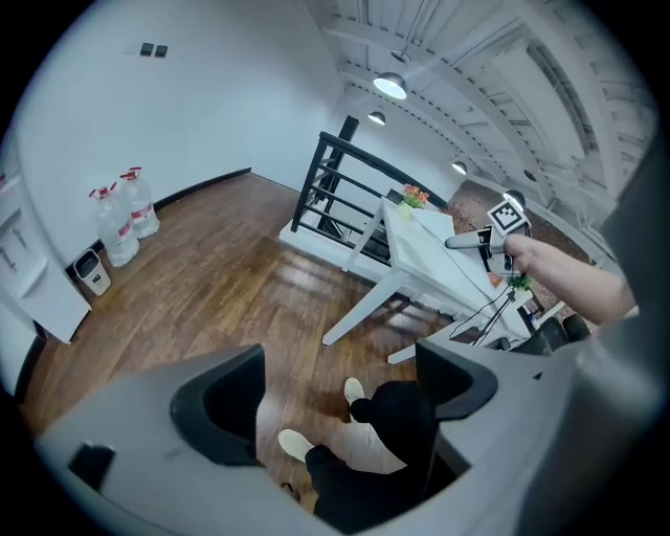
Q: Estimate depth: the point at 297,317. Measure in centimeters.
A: Roughly 106.0 centimeters
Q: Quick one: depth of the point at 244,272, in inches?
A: Roughly 43.9 inches
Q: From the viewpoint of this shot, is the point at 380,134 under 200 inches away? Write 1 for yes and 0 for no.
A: 1
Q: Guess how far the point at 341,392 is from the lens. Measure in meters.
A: Roughly 0.822 meters
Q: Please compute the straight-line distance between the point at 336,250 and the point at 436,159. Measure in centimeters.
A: Roughly 335.6 centimeters
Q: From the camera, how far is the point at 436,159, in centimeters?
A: Roughly 276.2 centimeters
